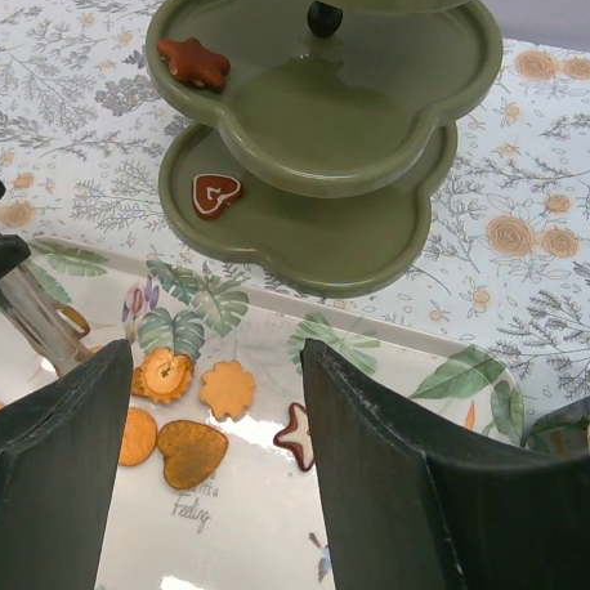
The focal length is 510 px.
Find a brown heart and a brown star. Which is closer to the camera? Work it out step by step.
Brown heart: at (192, 447), depth ≈ 37.5 cm
Brown star: at (199, 67), depth ≈ 32.8 cm
Comparison: 32.8 < 37.5
Closer to the camera: brown star
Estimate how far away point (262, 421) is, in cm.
38.8
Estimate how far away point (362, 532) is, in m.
0.087
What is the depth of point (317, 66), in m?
0.348
